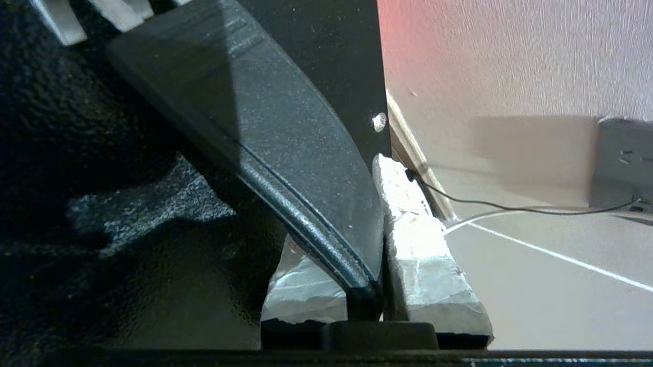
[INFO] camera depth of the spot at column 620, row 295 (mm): 500
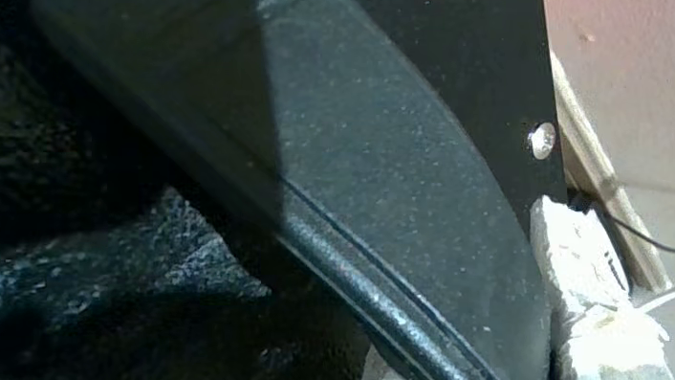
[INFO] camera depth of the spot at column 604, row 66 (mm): 410
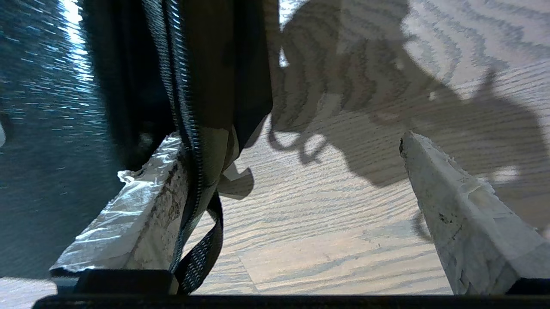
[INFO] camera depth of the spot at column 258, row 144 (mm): 254
